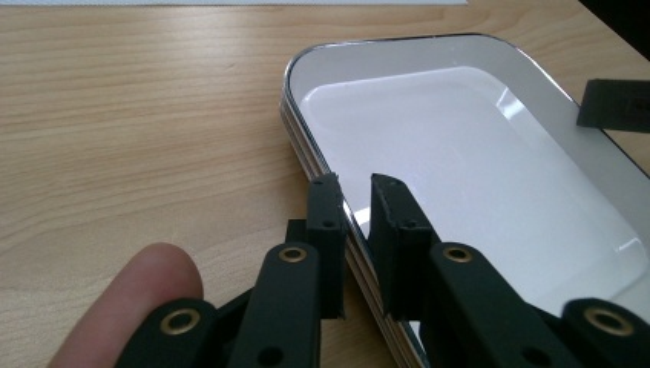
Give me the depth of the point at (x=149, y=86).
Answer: 15.1 cm
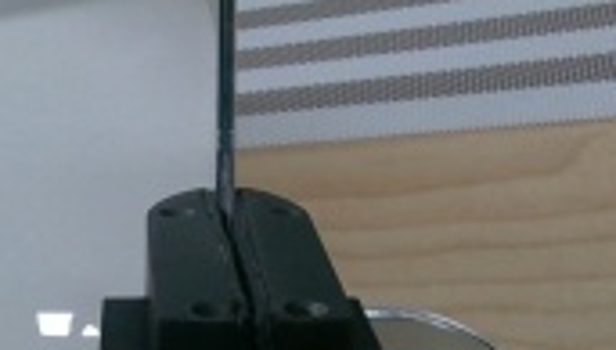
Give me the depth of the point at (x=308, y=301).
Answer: 8.1 cm
